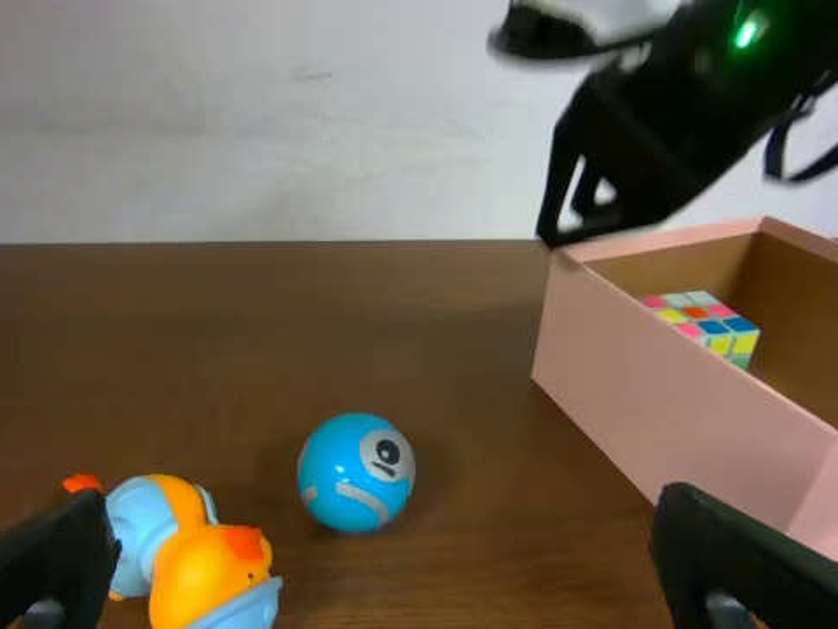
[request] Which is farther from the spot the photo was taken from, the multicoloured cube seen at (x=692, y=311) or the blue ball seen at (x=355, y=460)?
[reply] The multicoloured cube.
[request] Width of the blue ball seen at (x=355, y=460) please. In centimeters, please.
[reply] 5.5 cm.
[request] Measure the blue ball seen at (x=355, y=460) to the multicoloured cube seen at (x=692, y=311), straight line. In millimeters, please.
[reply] 256 mm.
